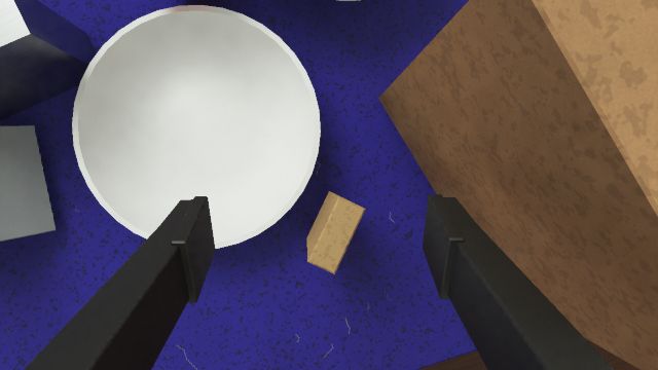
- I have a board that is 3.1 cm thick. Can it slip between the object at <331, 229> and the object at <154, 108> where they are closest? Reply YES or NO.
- NO
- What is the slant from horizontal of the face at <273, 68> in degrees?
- 46 deg
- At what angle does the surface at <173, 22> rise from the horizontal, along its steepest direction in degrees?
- 61 deg
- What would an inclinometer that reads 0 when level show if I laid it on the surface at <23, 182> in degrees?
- 51 deg
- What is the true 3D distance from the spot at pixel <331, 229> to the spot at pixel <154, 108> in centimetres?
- 13.9 cm
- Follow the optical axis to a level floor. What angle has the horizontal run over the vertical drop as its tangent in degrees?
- 3 deg
